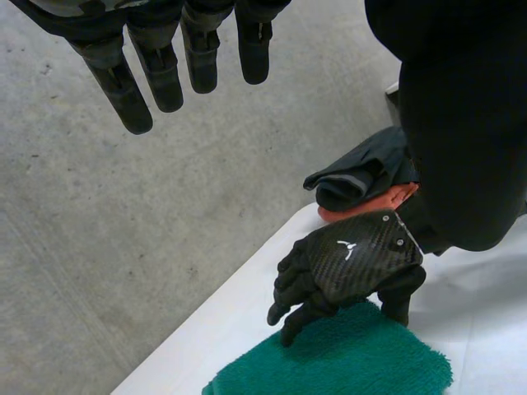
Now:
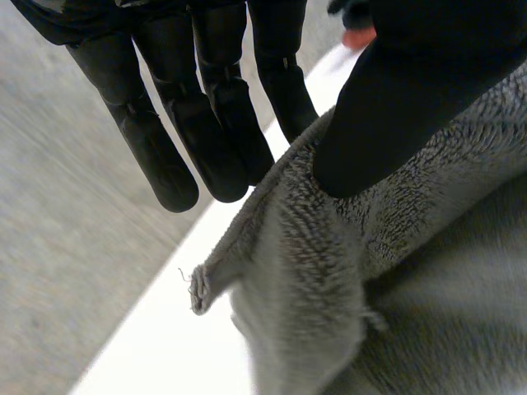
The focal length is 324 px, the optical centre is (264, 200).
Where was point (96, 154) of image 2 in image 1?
[84, 271]
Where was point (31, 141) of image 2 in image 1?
[32, 253]
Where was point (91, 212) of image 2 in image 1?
[61, 327]
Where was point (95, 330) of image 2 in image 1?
out of view
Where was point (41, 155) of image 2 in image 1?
[35, 267]
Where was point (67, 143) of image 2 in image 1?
[62, 258]
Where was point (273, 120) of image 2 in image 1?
[249, 257]
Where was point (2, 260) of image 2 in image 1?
out of view
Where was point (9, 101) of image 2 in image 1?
[26, 216]
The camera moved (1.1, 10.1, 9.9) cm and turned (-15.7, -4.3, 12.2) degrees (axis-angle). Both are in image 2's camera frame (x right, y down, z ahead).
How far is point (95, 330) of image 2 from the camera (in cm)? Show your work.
Same point in image 1: out of view, so can't triangulate
Depth by eye ≈ 49.2 cm
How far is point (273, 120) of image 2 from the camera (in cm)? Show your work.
Same point in image 1: (249, 257)
Lens distortion: small
Corrected for the turn = (249, 257) rotated by (15.7, 4.3, -12.2) degrees = (276, 167)
Parallax in y = 167 - 120 = 47 px
Pixels from centre = 167 - 200 = -33 px
Depth = (focal length × move down - pixels from centre × move ahead) / parallax = (324 × 10.1 - (-33) × 9.9) / 47 = (3272.4 - (-326.7)) / 47 = 3599.1 / 47 = 76.6 cm
